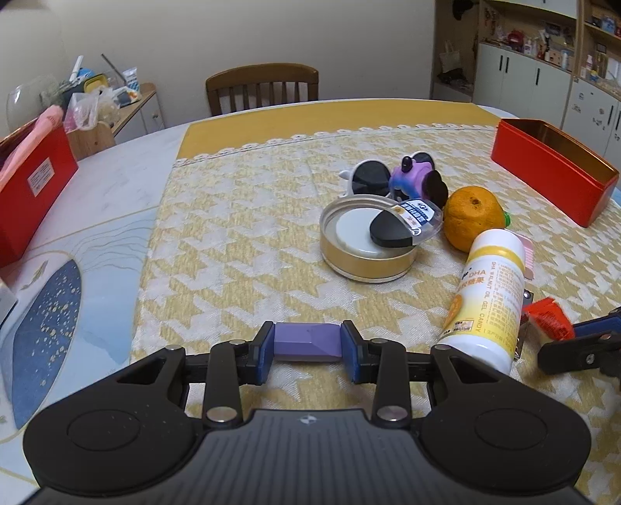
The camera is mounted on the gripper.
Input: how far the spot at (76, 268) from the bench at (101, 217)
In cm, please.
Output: About 8.9 cm apart.
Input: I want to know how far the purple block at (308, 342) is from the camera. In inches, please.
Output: The camera is 5.6 in from the purple block at (308, 342).
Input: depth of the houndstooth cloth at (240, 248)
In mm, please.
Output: Somewhere near 236 mm.
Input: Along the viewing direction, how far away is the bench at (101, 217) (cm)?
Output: The bench at (101, 217) sits about 29.8 cm away.
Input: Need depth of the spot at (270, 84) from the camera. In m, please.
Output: That's 0.986 m.
